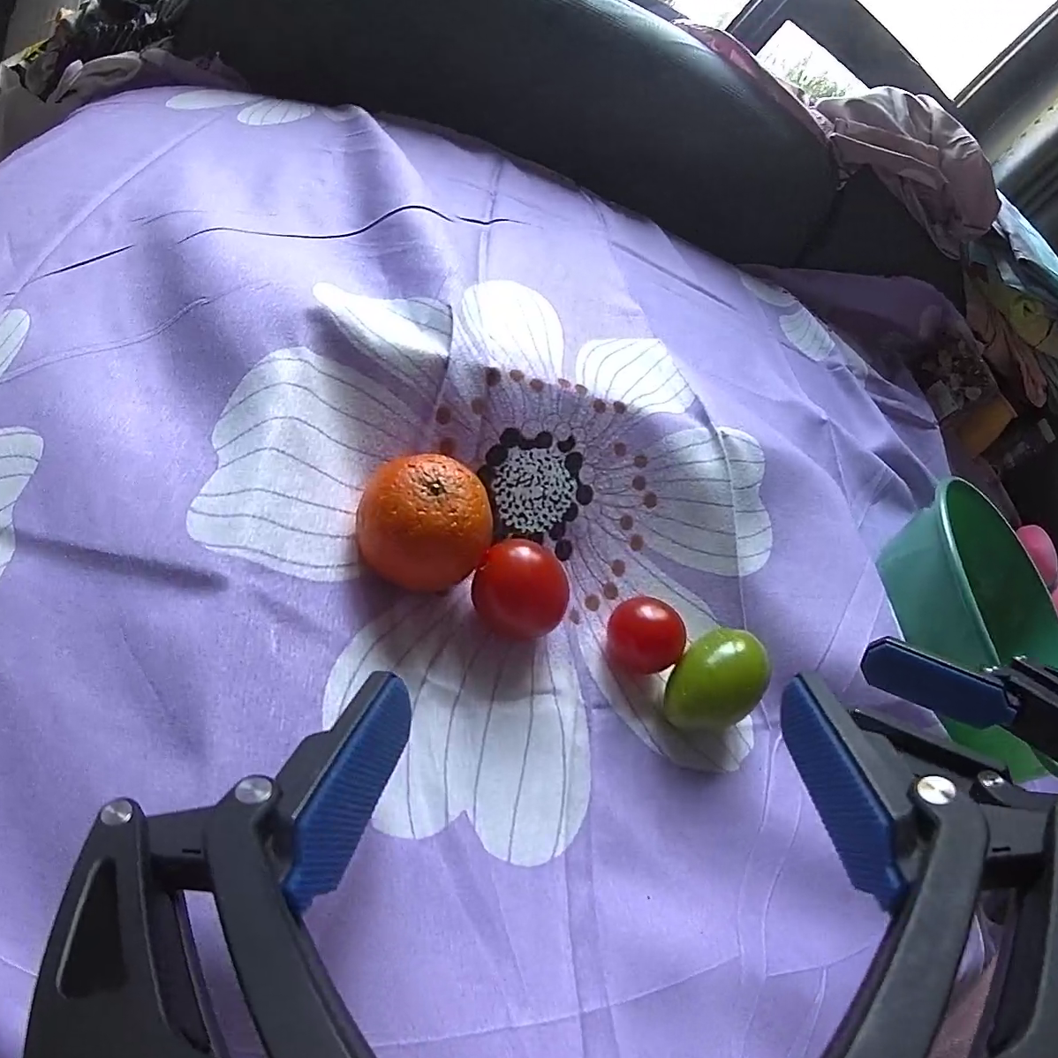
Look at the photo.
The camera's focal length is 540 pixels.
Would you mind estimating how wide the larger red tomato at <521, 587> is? About 1.2 inches
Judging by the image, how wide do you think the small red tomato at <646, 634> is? About 1.1 inches
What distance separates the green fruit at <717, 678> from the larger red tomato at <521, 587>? About 2.9 inches
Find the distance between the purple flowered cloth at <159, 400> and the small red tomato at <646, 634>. About 7.3 inches
